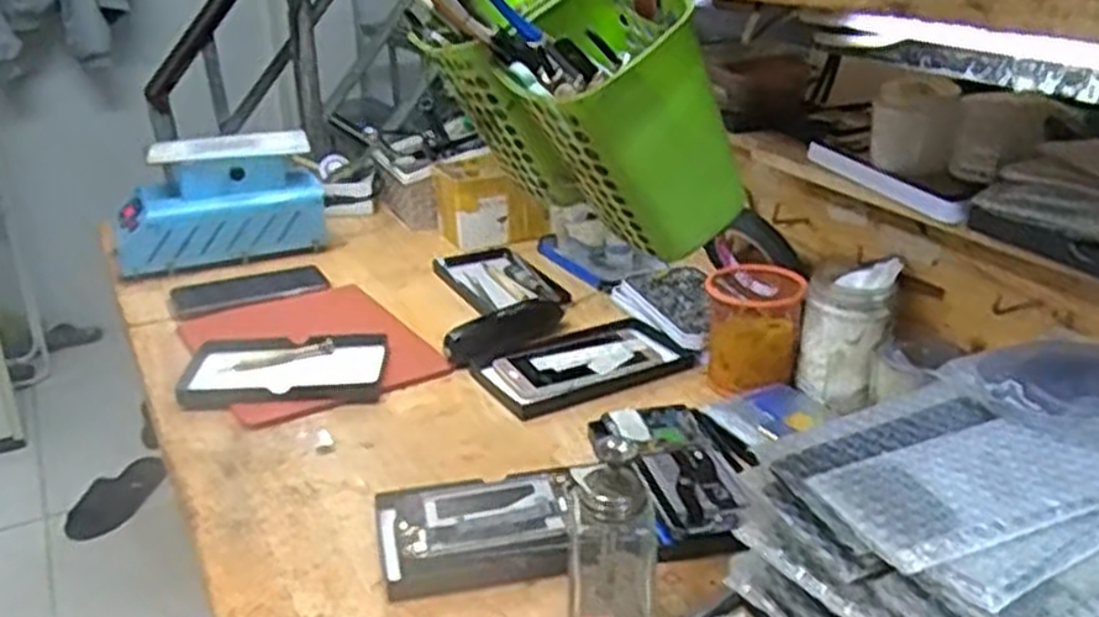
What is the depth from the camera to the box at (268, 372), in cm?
90.7
